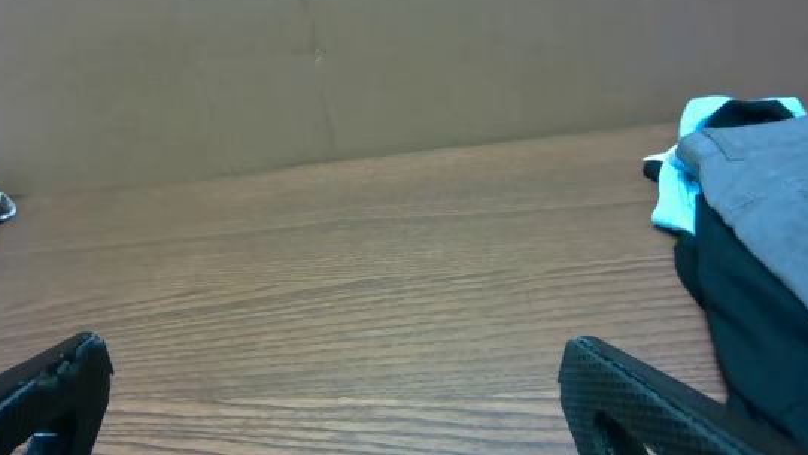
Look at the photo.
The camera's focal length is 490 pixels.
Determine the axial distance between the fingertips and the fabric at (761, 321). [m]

Around 0.15 meters to go.

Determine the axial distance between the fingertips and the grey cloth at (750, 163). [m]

Around 0.27 meters to go.

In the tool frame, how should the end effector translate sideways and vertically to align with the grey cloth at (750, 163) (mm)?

Move 321 millimeters right and 68 millimeters down.

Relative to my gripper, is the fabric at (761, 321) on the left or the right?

Right.

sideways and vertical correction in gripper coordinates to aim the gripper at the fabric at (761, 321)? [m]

It's 0.24 meters right and 0.11 meters down in the gripper's frame.

